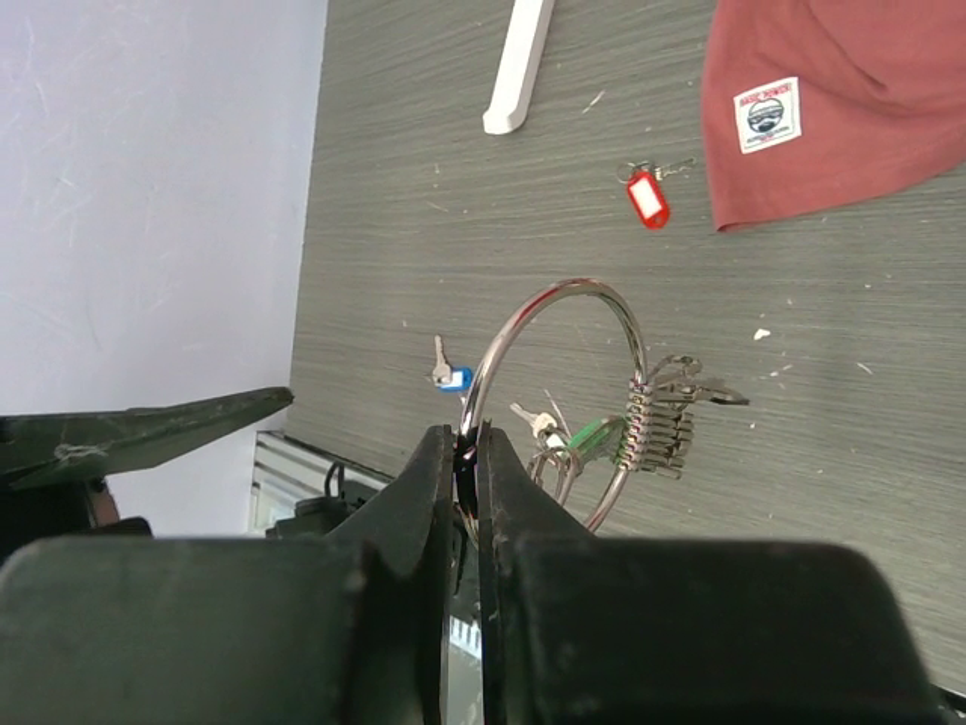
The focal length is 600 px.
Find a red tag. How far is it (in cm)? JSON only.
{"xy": [645, 195], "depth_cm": 45.6}
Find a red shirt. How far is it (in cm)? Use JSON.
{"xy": [833, 98], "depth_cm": 36.4}
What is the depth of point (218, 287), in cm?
76.7
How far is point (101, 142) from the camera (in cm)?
65.0
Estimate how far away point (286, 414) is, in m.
0.802
